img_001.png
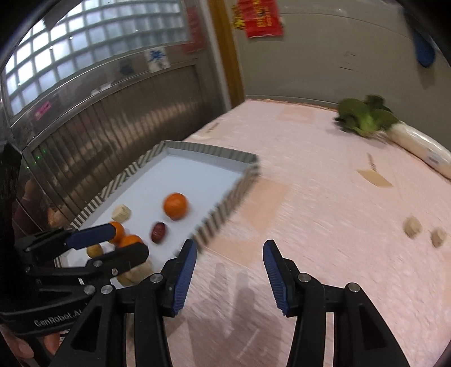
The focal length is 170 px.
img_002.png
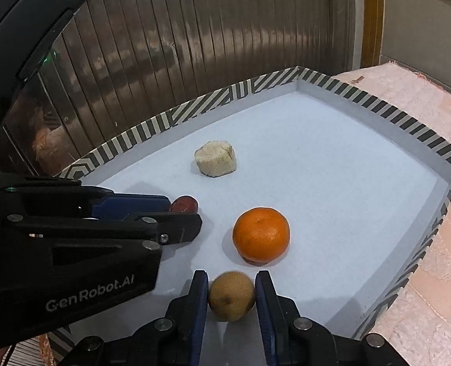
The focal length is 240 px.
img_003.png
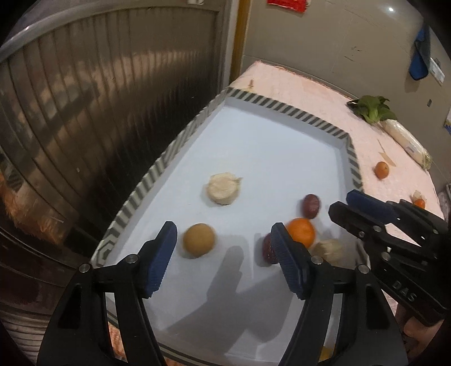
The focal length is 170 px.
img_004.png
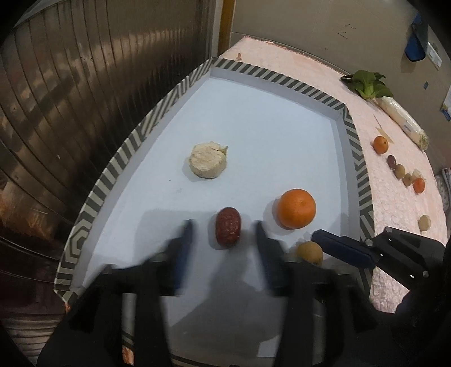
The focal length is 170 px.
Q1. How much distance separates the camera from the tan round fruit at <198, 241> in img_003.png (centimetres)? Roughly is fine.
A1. 13 cm.

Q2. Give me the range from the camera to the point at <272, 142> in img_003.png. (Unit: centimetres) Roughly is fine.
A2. 24 cm.

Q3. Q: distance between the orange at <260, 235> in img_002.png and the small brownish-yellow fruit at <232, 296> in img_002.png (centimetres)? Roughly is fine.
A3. 4 cm.

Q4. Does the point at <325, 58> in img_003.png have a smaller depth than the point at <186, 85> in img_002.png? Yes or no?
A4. No.

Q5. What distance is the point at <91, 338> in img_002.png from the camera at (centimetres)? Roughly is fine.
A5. 6 cm.

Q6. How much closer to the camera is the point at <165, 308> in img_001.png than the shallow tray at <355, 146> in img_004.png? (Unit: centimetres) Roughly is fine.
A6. 11 cm.

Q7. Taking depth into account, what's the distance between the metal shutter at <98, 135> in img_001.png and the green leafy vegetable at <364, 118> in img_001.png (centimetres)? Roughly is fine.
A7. 65 cm.

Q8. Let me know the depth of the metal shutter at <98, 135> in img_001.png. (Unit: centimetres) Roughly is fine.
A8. 33 cm.

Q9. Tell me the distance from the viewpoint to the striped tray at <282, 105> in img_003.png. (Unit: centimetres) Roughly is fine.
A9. 25 cm.

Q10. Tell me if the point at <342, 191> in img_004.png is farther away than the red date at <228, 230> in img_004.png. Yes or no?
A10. Yes.

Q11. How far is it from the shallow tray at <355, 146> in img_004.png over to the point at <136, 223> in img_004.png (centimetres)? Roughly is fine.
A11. 25 cm.

